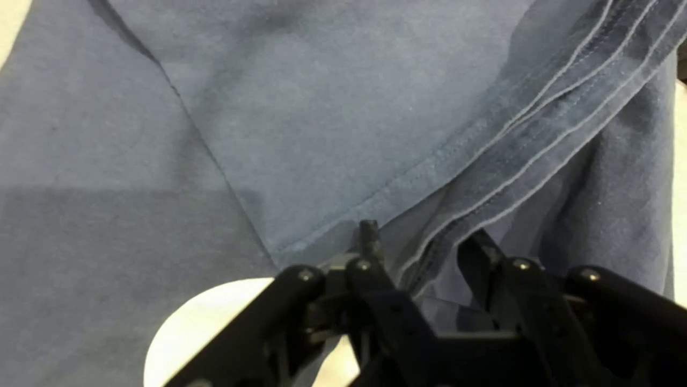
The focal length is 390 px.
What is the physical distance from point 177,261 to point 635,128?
8.65 inches

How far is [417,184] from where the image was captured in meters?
0.190

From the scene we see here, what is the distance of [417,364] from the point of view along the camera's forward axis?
7.7 cm

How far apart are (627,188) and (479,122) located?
69 mm

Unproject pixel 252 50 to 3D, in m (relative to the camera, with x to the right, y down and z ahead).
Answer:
(-0.044, -0.068, 0.186)

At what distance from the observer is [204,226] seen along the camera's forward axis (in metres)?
0.191

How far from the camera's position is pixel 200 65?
0.185 meters

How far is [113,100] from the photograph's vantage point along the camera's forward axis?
185 millimetres

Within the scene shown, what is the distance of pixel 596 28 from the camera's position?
0.172 metres

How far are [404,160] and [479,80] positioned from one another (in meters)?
0.054

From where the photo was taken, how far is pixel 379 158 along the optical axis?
19.3cm

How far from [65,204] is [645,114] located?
0.268 m

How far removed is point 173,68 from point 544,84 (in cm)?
17.1

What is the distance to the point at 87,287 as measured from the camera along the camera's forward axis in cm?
18.8

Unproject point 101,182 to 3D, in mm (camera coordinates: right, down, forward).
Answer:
(-116, -6, 187)

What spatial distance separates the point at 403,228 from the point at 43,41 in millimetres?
187

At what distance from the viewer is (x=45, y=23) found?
0.179m

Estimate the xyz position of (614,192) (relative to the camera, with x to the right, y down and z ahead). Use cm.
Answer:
(11.9, -0.1, 17.4)
